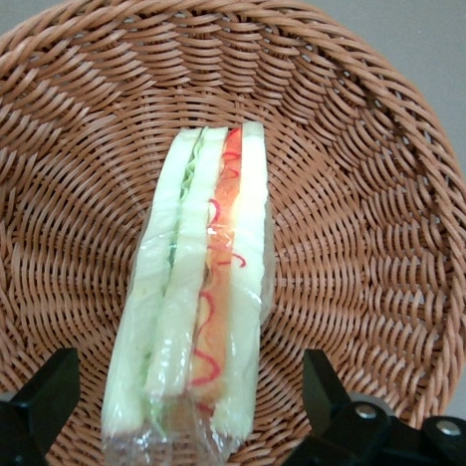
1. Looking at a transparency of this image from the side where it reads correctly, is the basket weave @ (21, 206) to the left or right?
left
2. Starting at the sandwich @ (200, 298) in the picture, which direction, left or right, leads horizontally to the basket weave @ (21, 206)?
left
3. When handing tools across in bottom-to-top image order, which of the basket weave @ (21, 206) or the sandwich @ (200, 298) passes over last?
the basket weave
